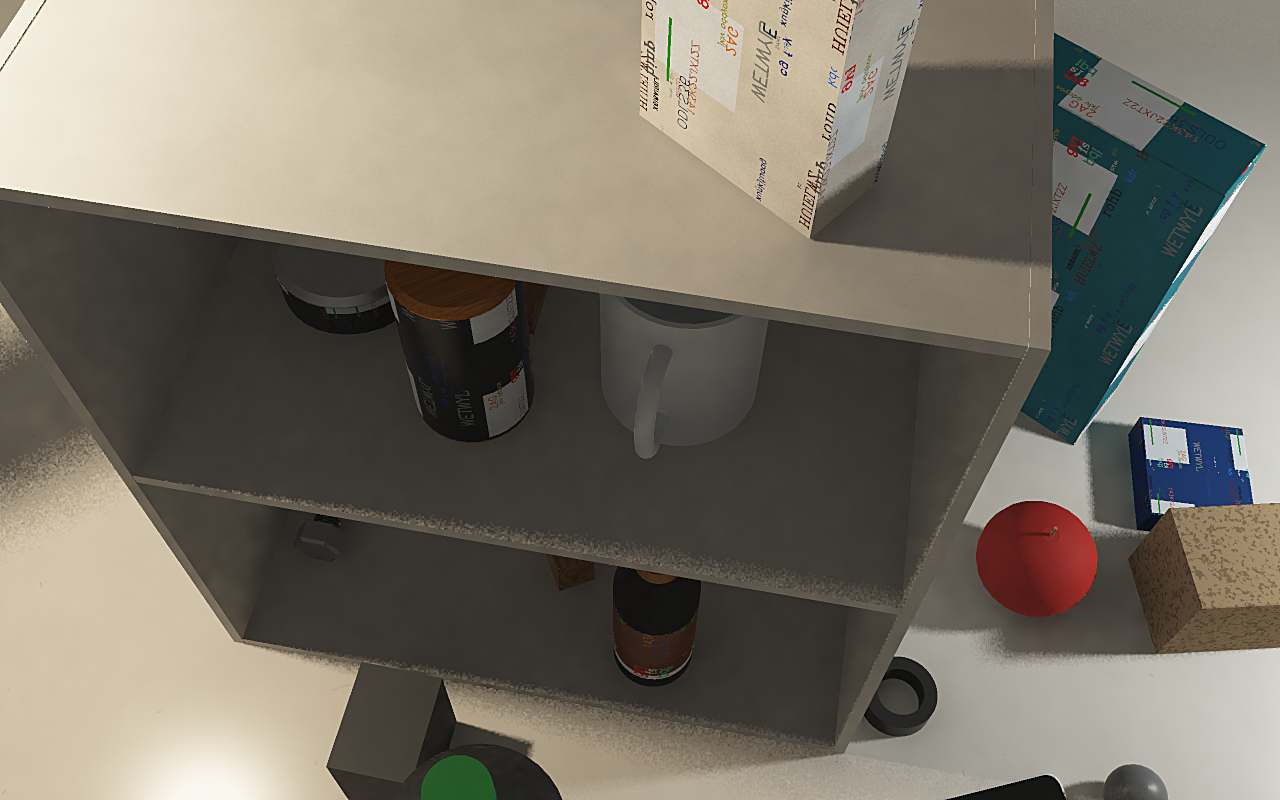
- the point at (925, 697) z distance from camera: 84.8cm.
- depth of the can seen at (463, 348): 61.0cm.
- direct distance the block seen at (389, 730)–the point at (1252, 435): 69.1cm.
- est. distance the point at (925, 697) to the box seen at (1185, 467): 27.5cm.
- depth reading for the block seen at (389, 730): 76.5cm.
